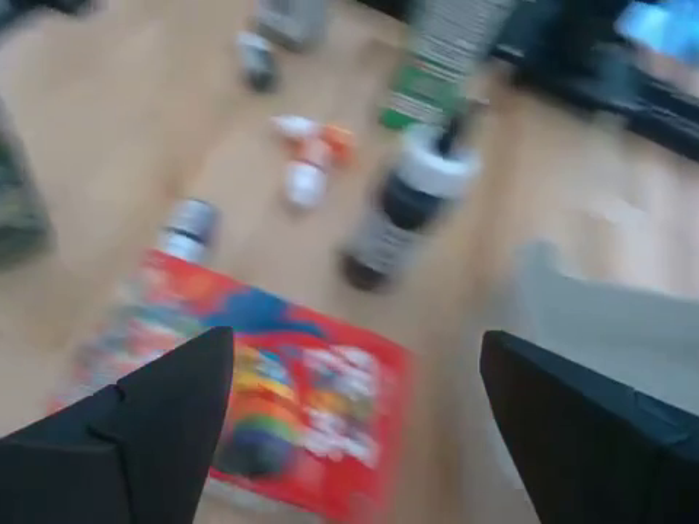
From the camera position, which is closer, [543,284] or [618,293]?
[543,284]

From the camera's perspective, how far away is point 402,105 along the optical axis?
323 millimetres

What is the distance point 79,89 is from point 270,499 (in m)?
0.261

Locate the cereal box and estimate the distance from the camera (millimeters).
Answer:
(246,384), 174 millimeters

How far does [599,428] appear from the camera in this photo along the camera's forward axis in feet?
0.230

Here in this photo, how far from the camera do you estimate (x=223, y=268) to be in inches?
9.56

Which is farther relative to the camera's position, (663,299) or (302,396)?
(663,299)

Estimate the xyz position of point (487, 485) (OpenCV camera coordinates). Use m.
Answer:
(0.064, 0.105, 0.224)

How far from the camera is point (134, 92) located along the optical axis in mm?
290

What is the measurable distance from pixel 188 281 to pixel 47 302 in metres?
0.076

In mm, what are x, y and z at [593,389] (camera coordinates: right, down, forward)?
(38, 20, 76)

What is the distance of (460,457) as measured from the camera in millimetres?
227

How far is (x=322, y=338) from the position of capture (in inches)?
7.64

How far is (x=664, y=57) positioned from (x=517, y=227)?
1.193ft

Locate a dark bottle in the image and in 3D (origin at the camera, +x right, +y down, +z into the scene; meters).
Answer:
(407, 197), at (0.024, -0.027, 0.201)

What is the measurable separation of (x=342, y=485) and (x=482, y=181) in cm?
24.1

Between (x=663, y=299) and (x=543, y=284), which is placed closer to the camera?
(x=543, y=284)

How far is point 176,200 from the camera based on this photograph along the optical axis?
0.257 metres

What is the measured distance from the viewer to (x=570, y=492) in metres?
0.077
